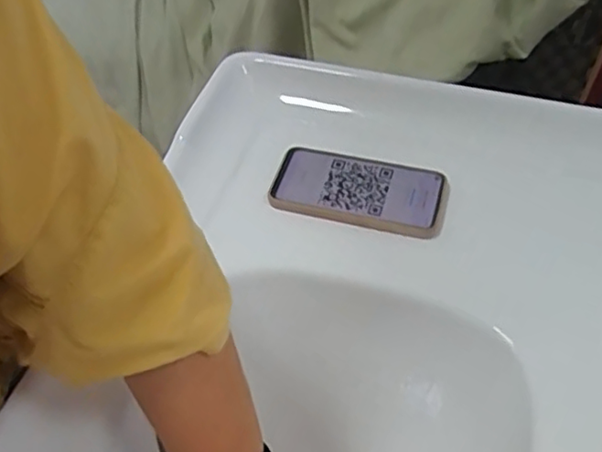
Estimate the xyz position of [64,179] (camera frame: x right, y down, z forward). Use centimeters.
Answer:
(-10.6, -2.1, 28.8)

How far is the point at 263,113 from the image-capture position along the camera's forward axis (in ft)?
2.170

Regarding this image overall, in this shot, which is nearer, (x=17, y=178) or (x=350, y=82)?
(x=17, y=178)

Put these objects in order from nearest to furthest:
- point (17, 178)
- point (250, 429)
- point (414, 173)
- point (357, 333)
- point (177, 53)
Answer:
1. point (17, 178)
2. point (250, 429)
3. point (357, 333)
4. point (414, 173)
5. point (177, 53)

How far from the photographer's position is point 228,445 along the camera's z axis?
38.6 cm

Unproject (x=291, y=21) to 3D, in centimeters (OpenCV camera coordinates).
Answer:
(-1.4, -28.8, 90.5)

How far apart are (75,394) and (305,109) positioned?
0.337 metres

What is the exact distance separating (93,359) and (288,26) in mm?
672

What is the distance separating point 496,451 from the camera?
476 millimetres

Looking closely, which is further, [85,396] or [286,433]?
[286,433]

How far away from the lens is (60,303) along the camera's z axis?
33.4cm

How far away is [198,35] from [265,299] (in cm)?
78.7

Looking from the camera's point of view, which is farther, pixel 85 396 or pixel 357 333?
pixel 357 333

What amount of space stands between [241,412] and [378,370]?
15.7 centimetres

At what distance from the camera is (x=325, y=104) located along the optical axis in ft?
2.103

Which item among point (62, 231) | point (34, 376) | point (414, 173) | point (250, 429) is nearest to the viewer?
point (62, 231)

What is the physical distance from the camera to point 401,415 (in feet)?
1.666

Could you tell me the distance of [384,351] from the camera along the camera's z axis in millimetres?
519

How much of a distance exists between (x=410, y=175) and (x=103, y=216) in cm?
35.2

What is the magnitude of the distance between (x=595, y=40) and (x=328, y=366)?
541 mm

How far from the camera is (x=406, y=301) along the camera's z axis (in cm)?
52.5

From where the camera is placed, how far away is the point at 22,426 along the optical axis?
18.07 inches

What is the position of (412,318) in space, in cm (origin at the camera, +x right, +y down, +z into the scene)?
(9.0, 7.5, 51.7)
